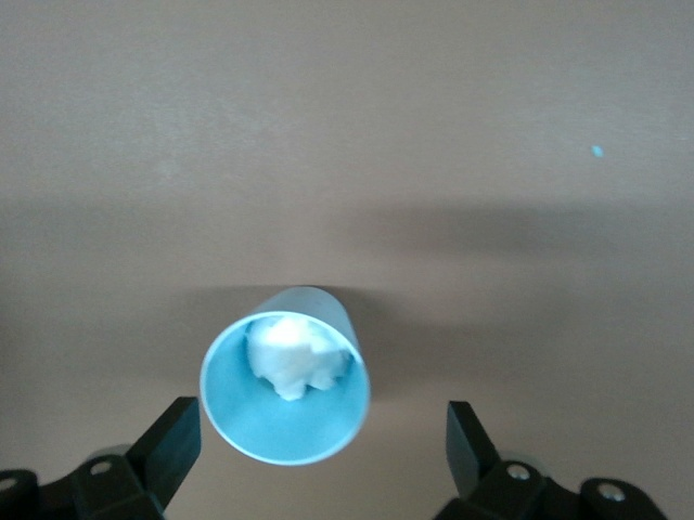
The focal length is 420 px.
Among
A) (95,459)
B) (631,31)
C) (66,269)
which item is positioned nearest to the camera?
(95,459)

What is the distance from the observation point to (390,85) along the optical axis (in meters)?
0.24

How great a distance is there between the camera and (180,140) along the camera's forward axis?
248 mm

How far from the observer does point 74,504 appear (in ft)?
0.32

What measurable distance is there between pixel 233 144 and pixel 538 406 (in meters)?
0.26

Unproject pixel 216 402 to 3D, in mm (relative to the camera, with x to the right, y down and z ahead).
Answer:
(-64, 66, 201)

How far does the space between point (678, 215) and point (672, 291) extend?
1.92 inches

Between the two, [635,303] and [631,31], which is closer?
[631,31]

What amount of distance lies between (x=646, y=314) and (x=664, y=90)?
135 millimetres

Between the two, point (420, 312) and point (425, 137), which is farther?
point (420, 312)

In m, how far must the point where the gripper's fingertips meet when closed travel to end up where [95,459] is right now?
0.08

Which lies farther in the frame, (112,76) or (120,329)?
(120,329)

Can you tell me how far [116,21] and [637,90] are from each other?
0.30m

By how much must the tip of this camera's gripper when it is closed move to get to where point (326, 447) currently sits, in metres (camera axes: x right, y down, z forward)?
(-0.001, 0.025, 0.035)

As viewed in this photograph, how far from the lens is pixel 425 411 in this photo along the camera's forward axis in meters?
0.28

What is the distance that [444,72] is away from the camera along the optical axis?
0.24m

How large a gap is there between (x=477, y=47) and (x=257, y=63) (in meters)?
0.12

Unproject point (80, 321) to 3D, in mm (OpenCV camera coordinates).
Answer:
(-176, 37, 272)

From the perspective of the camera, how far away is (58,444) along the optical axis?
0.29 meters

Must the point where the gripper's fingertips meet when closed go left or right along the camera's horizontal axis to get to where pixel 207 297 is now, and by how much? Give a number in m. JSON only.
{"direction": "left", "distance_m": 0.081}

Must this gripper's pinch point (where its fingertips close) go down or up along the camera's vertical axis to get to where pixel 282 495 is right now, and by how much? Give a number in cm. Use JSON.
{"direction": "down", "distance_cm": 10.3}

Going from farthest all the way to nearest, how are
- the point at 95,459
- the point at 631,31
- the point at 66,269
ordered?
the point at 66,269 > the point at 631,31 > the point at 95,459

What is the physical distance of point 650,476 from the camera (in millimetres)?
291

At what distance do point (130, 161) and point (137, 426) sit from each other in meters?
0.18

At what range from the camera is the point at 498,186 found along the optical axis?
25.1cm

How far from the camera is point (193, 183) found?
253 mm

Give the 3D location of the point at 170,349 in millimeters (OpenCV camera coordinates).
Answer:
(-118, 56, 275)
